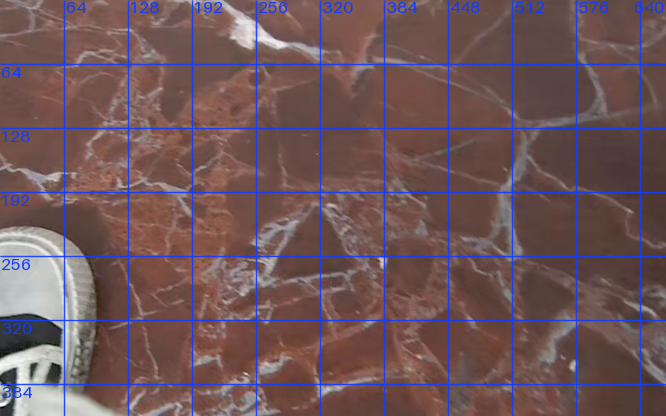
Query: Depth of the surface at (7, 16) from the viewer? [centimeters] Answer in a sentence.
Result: From the lens, the surface at (7, 16) is about 32.7 centimetres away.
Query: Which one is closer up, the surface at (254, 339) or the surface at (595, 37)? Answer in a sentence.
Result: Comparing the surface at (254, 339) and the surface at (595, 37), the smaller distance from the camera belongs to the surface at (254, 339).
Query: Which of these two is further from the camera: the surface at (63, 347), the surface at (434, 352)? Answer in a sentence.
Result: In terms of distance to the camera, between the surface at (63, 347) and the surface at (434, 352) the larger belongs to the surface at (434, 352).
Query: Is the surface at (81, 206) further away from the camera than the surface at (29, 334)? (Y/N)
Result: Y.
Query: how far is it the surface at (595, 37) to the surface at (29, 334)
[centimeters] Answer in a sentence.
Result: The surface at (595, 37) and the surface at (29, 334) sit about 38.0 centimetres from each other.
